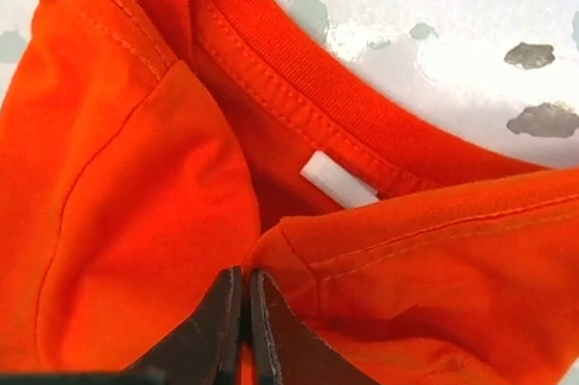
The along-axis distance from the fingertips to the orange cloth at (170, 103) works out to 4.8 centimeters.
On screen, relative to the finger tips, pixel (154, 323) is lower.
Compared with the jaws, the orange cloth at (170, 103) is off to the left.
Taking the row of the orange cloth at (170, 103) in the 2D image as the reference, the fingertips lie below it.
